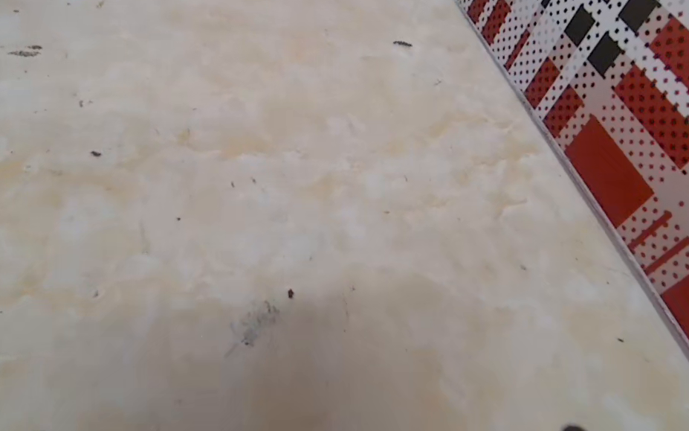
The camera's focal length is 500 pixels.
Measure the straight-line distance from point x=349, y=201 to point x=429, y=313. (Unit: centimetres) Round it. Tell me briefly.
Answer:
~6 centimetres
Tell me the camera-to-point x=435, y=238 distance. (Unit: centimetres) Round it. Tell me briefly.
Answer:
That's 26 centimetres.
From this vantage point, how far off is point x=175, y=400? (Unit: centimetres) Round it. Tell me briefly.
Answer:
Approximately 18 centimetres.
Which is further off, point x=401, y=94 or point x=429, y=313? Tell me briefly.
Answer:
It's point x=401, y=94.
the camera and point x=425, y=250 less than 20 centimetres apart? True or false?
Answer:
False
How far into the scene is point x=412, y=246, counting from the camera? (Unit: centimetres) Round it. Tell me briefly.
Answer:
Maybe 25 centimetres.
